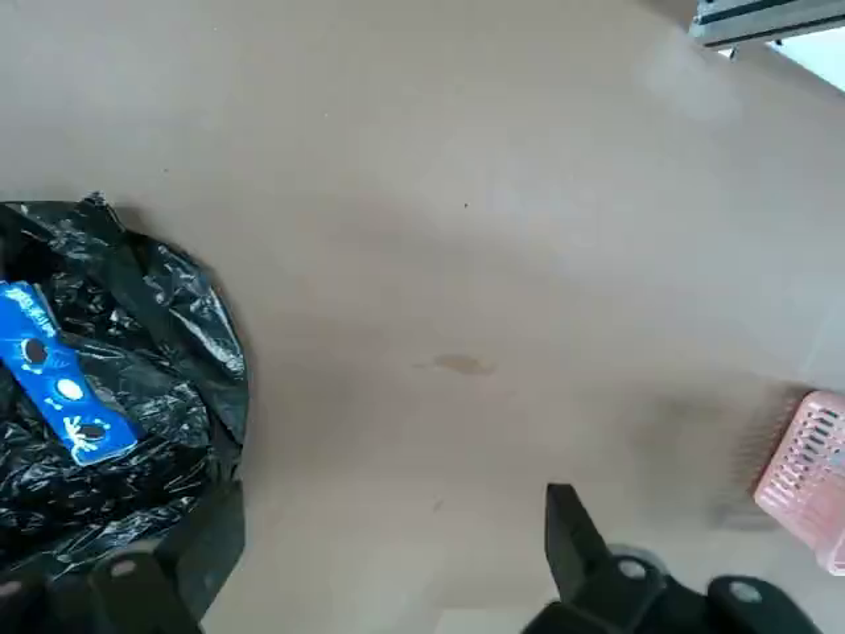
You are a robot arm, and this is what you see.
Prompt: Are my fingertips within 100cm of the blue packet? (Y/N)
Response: Y.

